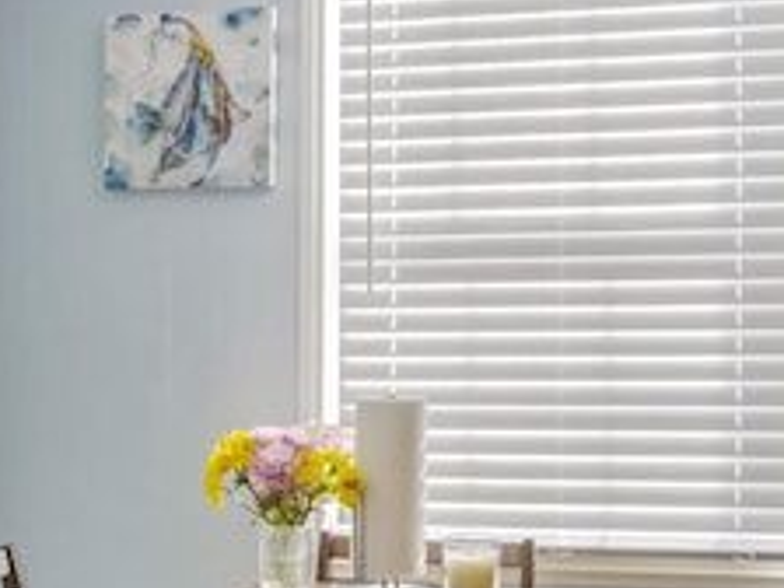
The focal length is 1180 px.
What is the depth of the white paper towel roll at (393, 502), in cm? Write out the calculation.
Endpoints: (388, 396), (388, 585)
Real size ≈ 32.7 cm
Apparent size = 585 - 396 = 189 px
Distance = focal length * real size / apparent size = 1180 * 32.7 / 189 = 204.2 cm
